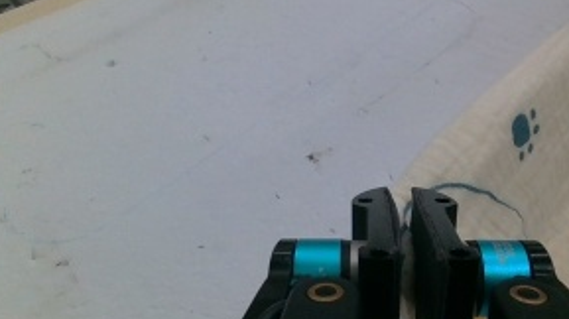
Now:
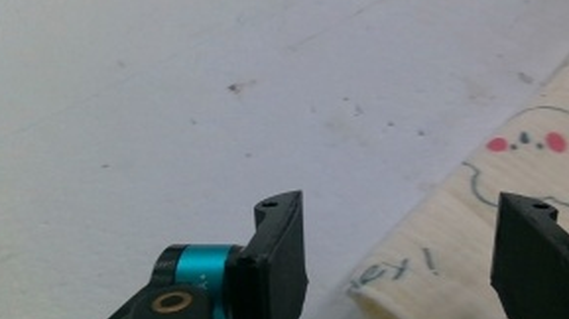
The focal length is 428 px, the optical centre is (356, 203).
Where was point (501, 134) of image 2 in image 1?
moved
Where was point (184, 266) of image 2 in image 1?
on the gripper
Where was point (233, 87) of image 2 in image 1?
[311, 156]
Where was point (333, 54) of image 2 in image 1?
[405, 113]
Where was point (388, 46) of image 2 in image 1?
[459, 100]
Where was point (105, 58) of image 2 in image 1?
[191, 132]
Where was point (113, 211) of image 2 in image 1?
[212, 294]
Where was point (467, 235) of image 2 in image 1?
out of view
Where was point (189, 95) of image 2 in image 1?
[271, 167]
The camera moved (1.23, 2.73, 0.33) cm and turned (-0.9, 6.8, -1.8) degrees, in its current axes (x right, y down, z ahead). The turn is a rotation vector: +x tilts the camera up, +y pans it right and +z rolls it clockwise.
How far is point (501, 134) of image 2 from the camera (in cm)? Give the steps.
Match in image 1: it moved, so can't triangulate
Depth: about 16.6 cm
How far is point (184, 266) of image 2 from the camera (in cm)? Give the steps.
Match in image 1: it moves with the camera, so can't triangulate
Depth: about 7.7 cm
